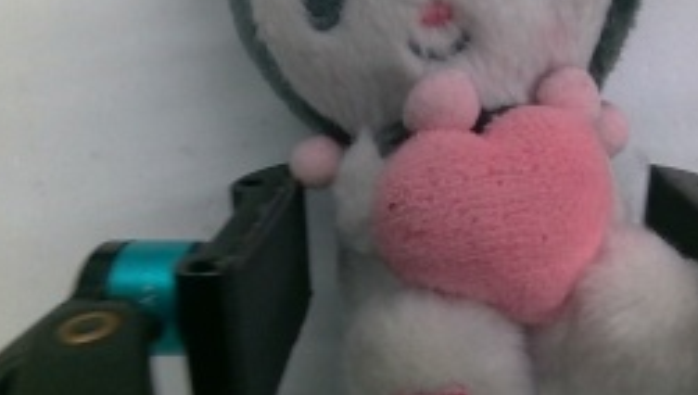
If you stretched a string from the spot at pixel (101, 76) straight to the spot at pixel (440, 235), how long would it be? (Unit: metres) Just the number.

0.087

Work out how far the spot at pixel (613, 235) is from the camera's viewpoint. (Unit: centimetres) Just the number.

6.6

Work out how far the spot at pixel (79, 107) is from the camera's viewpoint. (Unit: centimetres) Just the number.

12.4

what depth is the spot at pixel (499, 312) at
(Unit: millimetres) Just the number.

68

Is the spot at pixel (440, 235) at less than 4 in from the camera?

Yes

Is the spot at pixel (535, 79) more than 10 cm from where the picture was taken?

No

